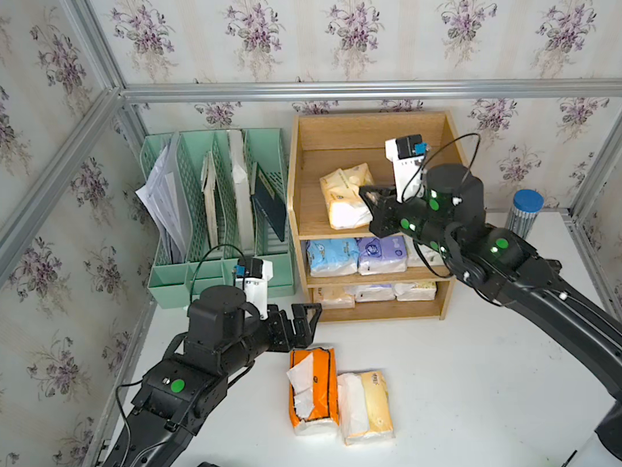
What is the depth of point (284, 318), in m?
0.62
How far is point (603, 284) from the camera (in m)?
1.13
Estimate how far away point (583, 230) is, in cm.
126.1
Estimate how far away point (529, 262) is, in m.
0.51
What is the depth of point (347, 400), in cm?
82.7
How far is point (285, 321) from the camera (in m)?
0.62
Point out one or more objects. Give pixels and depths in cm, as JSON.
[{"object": "white-blue tissue pack bottom shelf", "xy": [376, 292], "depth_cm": 97.9}]
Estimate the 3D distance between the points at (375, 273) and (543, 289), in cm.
43.0
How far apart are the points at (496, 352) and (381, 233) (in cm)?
53.2
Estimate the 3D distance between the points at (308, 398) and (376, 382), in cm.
14.1
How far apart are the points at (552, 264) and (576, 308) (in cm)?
65.3
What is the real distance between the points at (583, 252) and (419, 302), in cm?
51.8
